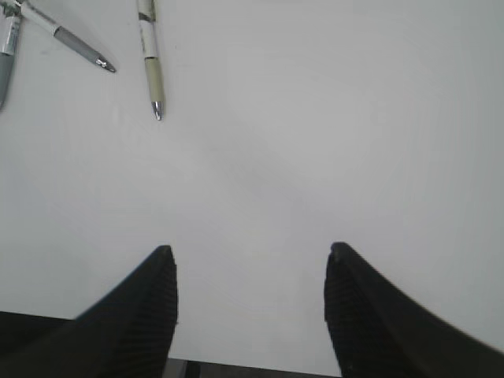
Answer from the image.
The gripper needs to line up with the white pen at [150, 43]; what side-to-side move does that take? Roughly 8 cm to the left.
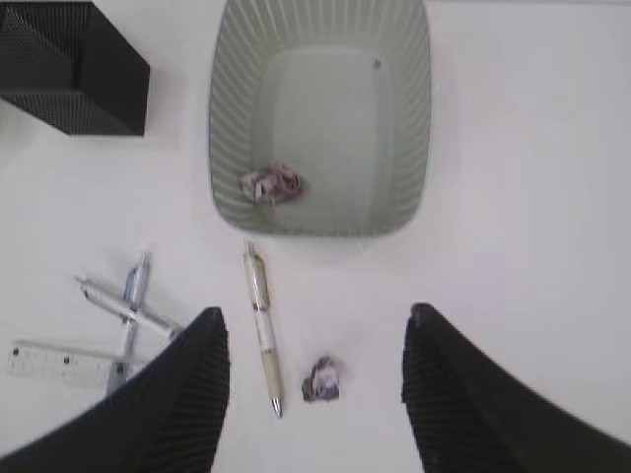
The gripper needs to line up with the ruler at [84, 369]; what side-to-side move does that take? Roughly 19 cm to the left.
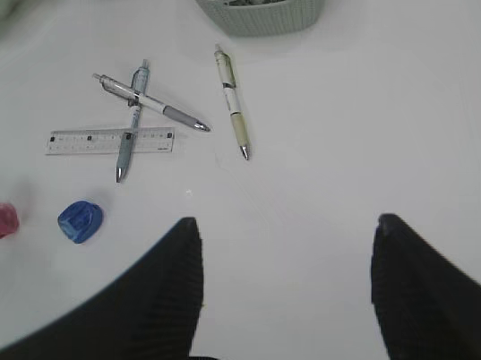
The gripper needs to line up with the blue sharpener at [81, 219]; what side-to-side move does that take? Roughly 21 cm to the left.
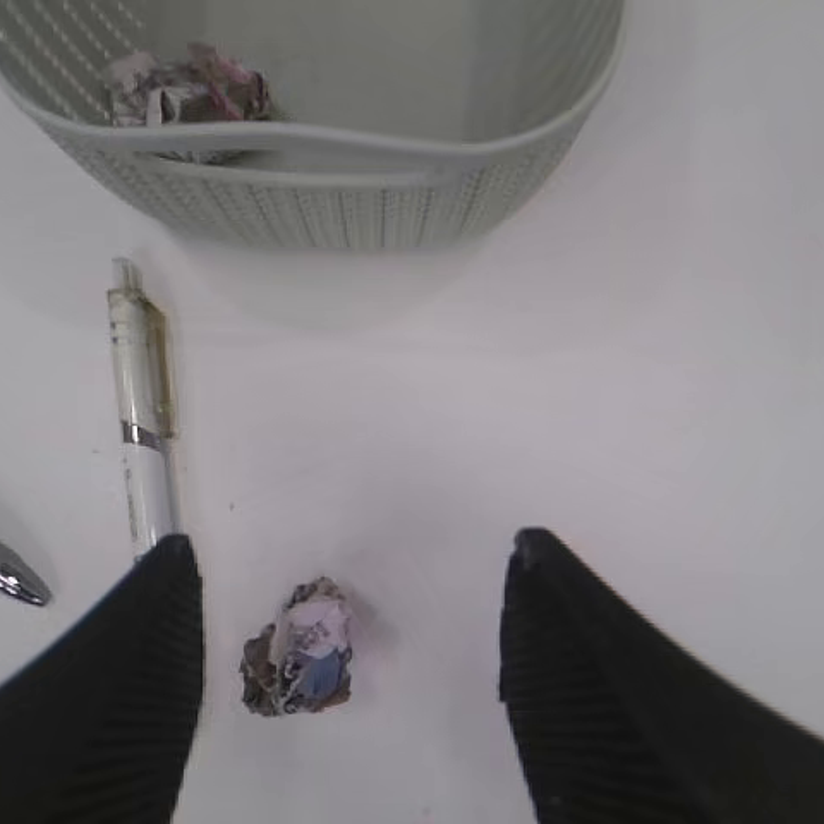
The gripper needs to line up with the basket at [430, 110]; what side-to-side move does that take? Roughly 3 cm to the right.
